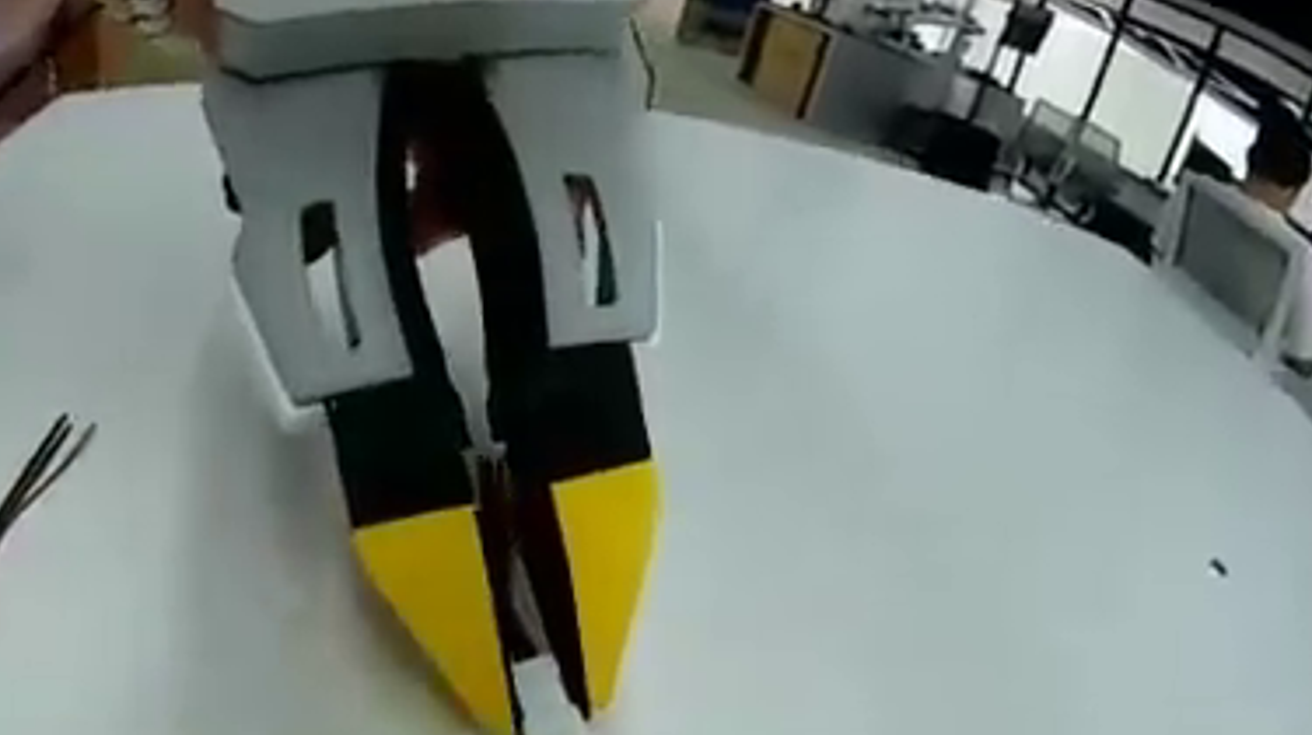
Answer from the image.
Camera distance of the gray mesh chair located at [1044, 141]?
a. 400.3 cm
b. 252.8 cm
a
